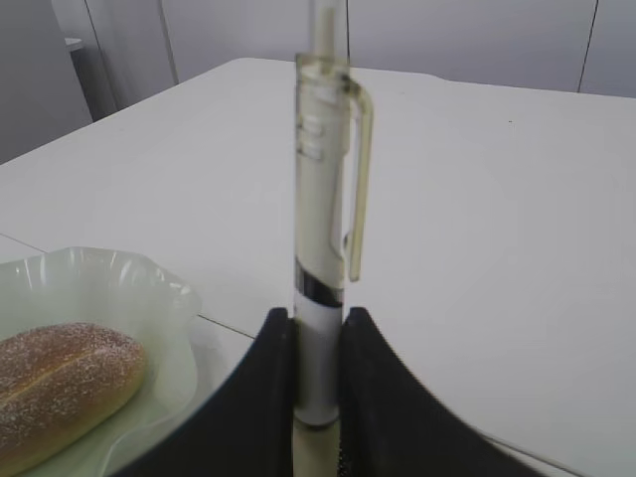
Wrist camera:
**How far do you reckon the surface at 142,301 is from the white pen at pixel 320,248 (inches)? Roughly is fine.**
11 inches

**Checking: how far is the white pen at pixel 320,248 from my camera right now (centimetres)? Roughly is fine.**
10 centimetres

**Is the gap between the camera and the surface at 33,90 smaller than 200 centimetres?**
yes

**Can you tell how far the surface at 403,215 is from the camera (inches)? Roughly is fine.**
18 inches

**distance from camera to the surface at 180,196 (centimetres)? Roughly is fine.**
54 centimetres

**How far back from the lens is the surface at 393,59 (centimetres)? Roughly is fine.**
88 centimetres

